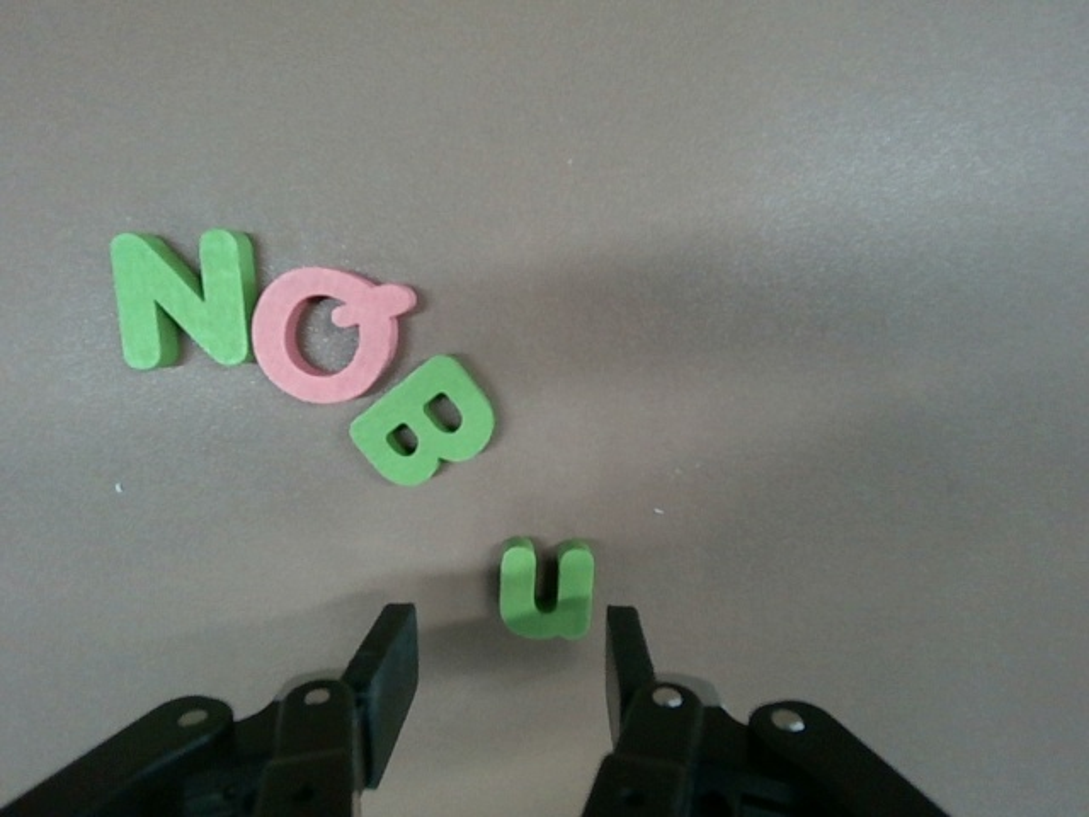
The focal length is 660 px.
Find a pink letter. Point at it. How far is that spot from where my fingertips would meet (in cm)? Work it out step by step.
Where the fingertips would meet: pixel (508, 665), depth: about 16.4 cm
Pink letter: pixel (371, 307), depth: about 15.3 cm
Ahead = object depth - fingertip depth = 15.3 - 16.4 = -1.1 cm
Right of the fingertips: about -3.1 cm
Down from the fingertips: about -8.8 cm
Distance = sqrt(ahead^2 + right^2 + down^2) = sqrt((-1.1)^2 + (-3.1)^2 + (-8.8)^2) = 9.4 cm
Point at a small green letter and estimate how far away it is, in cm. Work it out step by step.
Location: (164, 298)
Edges: (118, 302), (254, 296)
Span in pixels = sqrt((254 - 118)^2 + (302 - 296)^2) = 136 px
Real span: about 3.1 cm
Depth = focal length * real span / span in pixels = 660 * 3.1 / 136 = 15.0 cm
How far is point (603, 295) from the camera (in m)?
0.163
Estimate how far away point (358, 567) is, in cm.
17.1
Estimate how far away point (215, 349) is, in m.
0.155
